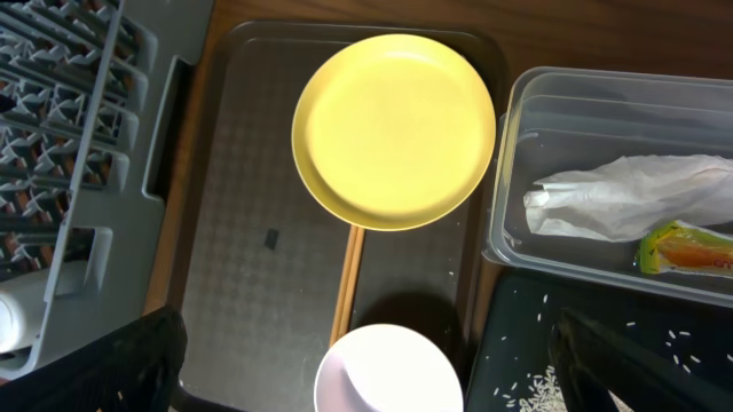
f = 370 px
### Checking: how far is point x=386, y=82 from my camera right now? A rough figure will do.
approx. 365 mm

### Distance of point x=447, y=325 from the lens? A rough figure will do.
approx. 333 mm

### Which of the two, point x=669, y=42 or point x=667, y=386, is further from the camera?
point x=669, y=42

